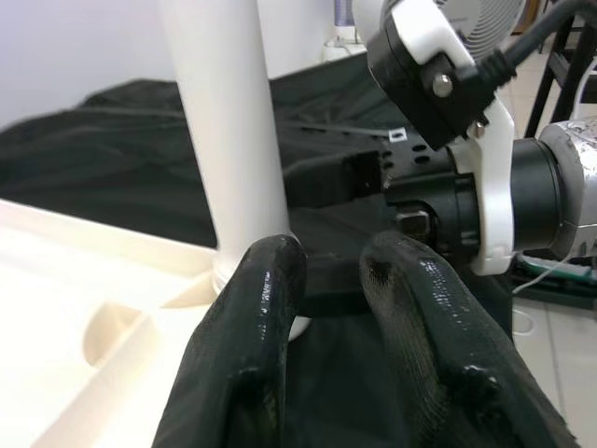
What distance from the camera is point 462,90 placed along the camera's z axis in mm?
123

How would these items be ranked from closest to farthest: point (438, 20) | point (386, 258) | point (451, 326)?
point (451, 326)
point (386, 258)
point (438, 20)

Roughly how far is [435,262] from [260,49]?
14.6 centimetres

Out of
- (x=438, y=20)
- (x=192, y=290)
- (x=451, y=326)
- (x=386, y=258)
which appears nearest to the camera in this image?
(x=451, y=326)

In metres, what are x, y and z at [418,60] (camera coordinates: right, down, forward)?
(0.037, -0.052, 0.120)

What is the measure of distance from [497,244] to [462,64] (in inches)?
2.78

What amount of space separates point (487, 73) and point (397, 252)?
0.078 m

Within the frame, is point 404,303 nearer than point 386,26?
Yes

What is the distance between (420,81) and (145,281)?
0.713ft

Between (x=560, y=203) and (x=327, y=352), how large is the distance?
0.443ft

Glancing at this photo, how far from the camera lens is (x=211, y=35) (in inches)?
6.53

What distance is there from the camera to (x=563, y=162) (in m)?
0.150

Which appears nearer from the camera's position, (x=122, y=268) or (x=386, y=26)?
(x=386, y=26)

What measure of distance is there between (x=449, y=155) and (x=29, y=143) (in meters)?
0.542

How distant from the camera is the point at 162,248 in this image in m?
0.260

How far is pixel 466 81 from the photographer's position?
121 millimetres

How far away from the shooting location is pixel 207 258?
248mm

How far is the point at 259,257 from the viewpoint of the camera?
0.269ft

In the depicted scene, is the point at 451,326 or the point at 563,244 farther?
the point at 563,244

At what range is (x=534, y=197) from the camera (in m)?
0.152

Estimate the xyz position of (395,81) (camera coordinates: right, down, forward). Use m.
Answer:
(0.031, -0.047, 0.125)

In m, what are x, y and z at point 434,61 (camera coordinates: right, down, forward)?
(0.042, -0.052, 0.120)

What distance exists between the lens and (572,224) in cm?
14.9
